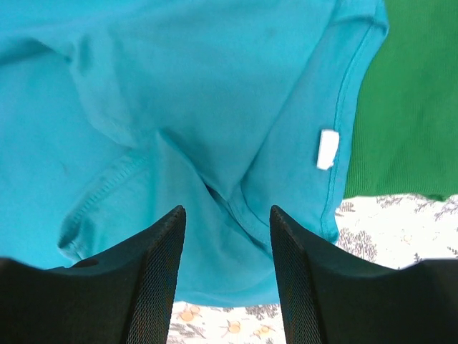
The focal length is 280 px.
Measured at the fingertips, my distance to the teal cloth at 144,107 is 3.9 inches.
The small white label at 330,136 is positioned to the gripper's right.
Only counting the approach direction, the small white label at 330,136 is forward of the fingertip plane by 2.4 inches.
